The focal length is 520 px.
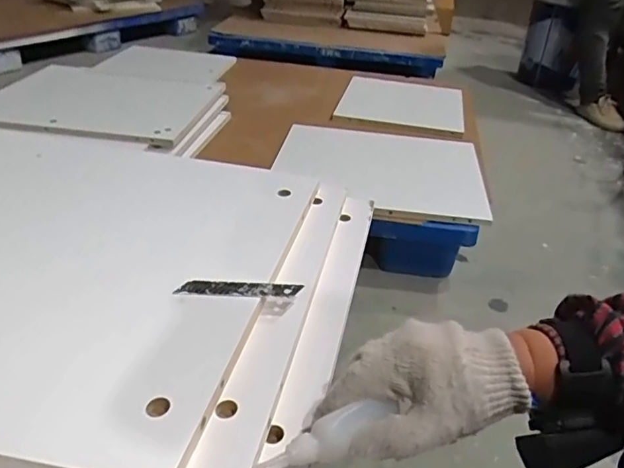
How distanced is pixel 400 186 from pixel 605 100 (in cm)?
110.1

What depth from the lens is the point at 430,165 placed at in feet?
4.78

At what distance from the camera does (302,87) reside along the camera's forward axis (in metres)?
1.69

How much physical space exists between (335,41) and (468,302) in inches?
70.98

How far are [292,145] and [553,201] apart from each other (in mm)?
793

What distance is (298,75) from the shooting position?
5.726 feet

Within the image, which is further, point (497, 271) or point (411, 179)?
point (411, 179)

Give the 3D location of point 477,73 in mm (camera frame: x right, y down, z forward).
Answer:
(843, -816, 2545)

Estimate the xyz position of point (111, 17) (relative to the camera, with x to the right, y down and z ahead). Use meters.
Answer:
(-0.969, -1.056, 2.619)

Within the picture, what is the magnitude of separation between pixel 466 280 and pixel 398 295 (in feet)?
0.56

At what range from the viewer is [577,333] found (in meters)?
0.34

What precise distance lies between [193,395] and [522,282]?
3.115 ft

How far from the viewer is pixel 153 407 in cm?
34.4

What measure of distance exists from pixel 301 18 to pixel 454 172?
1523 millimetres

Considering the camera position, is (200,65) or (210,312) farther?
(200,65)

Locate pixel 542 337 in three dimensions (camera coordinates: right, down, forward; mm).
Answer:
(158, 71, 338)

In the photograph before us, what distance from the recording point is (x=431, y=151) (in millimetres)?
1412

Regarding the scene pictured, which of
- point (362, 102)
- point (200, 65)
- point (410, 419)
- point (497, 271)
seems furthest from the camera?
point (362, 102)

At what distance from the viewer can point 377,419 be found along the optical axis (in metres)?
0.32

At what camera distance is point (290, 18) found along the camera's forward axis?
262.4 centimetres

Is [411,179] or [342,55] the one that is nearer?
[411,179]

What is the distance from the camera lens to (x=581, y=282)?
1.14 meters

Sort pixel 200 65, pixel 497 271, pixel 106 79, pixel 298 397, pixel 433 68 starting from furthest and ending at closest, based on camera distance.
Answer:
1. pixel 433 68
2. pixel 200 65
3. pixel 106 79
4. pixel 497 271
5. pixel 298 397
